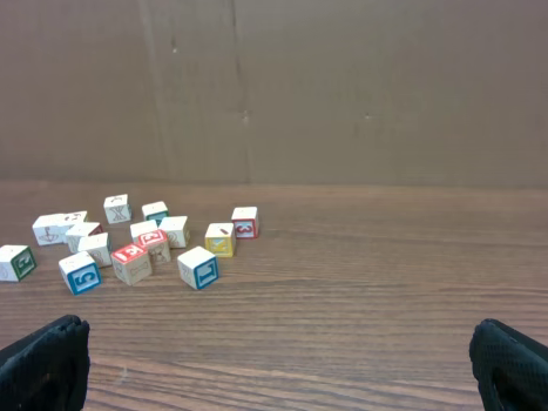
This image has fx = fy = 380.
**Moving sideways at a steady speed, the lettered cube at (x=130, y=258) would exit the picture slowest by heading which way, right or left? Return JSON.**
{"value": "right"}

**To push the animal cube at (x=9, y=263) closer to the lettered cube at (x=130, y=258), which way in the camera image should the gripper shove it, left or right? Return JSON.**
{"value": "right"}

